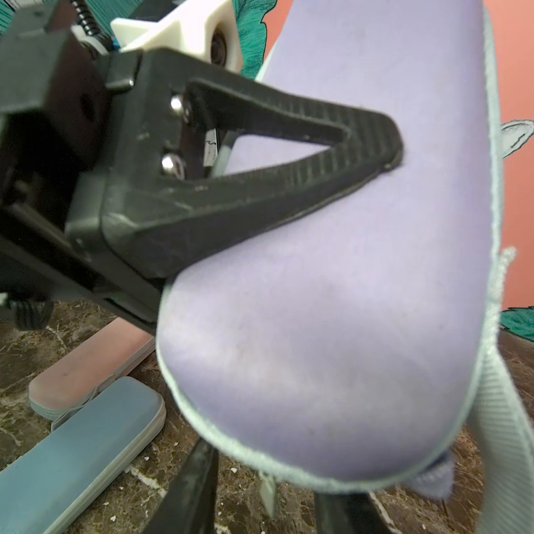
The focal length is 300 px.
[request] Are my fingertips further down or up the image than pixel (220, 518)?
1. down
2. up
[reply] 2. up
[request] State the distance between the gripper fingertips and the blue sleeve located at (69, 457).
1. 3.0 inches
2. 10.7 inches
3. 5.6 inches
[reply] 2. 10.7 inches
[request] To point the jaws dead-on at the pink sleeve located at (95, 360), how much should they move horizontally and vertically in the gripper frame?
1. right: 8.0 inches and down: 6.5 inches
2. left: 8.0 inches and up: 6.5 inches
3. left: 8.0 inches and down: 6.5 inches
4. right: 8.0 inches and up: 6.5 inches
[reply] 3. left: 8.0 inches and down: 6.5 inches
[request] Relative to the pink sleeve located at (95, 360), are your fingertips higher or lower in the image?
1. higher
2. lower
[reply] 2. lower
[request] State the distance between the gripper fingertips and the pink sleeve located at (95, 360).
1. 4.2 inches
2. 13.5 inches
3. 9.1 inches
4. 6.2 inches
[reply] 2. 13.5 inches
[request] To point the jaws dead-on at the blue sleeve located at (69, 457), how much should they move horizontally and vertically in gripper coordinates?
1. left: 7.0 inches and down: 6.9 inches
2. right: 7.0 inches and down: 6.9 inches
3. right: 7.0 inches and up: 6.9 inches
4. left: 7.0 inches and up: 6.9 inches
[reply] 1. left: 7.0 inches and down: 6.9 inches
